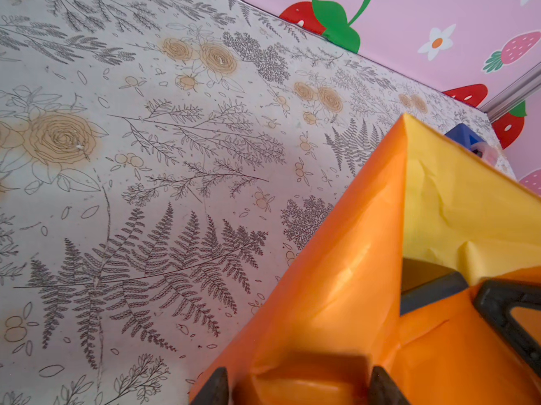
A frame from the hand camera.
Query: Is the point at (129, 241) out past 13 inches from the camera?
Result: No.
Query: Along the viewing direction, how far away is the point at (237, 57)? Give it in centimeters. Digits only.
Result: 32.0
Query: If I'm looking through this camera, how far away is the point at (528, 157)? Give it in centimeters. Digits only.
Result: 54.1
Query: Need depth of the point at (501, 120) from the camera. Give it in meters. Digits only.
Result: 0.598
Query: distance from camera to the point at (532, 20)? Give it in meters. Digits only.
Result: 0.453
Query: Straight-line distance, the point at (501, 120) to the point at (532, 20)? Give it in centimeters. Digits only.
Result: 20.5
